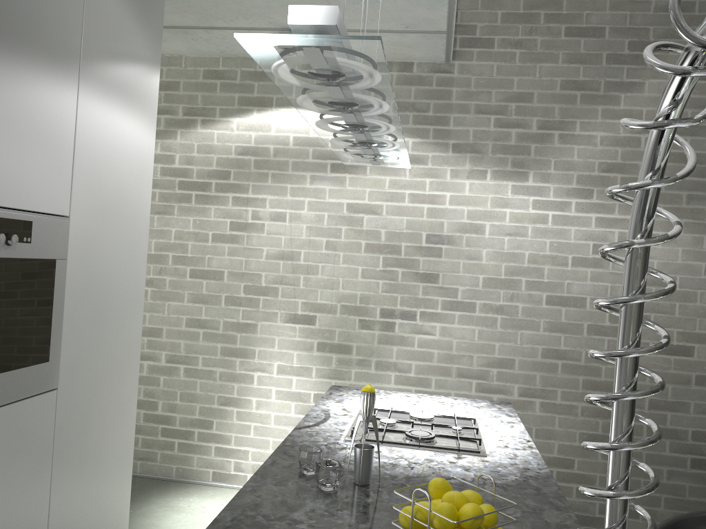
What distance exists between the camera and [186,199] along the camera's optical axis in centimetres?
431

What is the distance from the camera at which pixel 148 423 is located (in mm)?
4330

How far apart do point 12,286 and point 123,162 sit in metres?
0.91

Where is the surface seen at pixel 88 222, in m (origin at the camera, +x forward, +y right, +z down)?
(2.62, -1.13, -0.18)

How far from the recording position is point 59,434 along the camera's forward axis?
99.2 inches

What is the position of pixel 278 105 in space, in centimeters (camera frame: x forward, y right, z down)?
(422, -51, -110)

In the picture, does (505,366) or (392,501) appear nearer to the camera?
(392,501)

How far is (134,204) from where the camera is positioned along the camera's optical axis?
301 centimetres

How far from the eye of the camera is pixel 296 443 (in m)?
2.10

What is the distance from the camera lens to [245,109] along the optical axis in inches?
167

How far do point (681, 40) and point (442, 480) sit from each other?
367 centimetres

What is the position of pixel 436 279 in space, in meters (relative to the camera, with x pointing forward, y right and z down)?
(4.07, 0.56, 0.10)

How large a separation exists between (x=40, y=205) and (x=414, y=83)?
2.61m

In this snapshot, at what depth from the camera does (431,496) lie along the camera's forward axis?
4.52 ft

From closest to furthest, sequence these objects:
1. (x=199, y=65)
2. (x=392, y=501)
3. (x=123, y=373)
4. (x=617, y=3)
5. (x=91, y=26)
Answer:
(x=392, y=501)
(x=91, y=26)
(x=123, y=373)
(x=617, y=3)
(x=199, y=65)

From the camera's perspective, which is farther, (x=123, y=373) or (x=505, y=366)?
(x=505, y=366)

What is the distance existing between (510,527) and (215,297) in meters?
3.09

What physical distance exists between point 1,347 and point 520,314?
2.98 meters

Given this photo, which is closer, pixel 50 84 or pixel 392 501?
pixel 392 501

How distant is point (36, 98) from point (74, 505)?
1714 millimetres

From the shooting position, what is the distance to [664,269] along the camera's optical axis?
3.88 meters

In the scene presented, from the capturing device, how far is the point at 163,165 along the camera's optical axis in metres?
4.33

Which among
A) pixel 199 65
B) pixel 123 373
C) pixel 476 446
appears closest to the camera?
pixel 476 446
